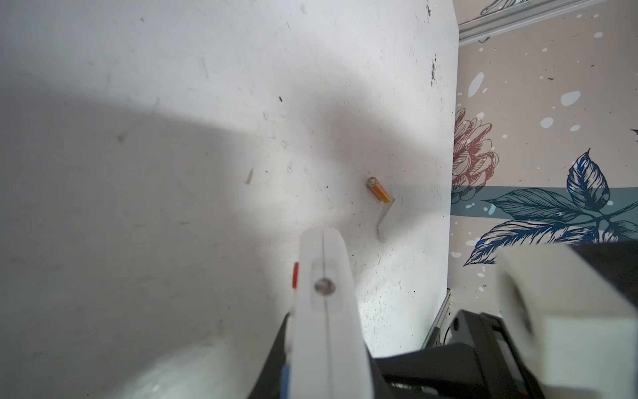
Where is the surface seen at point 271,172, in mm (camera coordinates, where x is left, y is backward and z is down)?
(25, -124, -12)

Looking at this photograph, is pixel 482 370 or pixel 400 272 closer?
pixel 482 370

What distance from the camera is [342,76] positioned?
17.7cm

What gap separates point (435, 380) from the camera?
4.43 inches

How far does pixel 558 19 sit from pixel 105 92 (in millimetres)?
897

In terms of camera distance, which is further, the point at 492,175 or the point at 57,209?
the point at 492,175

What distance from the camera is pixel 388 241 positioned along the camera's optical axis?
27.2 centimetres

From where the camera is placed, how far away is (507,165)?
60.9 centimetres

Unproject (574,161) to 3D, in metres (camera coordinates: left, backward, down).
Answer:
(-0.607, -0.530, -0.074)

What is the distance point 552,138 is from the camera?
0.56 meters

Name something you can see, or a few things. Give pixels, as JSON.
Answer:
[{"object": "remote control", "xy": [323, 263]}]

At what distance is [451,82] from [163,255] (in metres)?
0.69

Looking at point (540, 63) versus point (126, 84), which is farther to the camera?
point (540, 63)

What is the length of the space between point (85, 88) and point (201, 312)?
0.09m

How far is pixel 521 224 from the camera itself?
0.59 metres

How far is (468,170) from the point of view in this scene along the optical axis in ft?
2.19

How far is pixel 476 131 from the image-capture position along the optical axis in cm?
65.6

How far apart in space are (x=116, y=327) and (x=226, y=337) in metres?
0.05
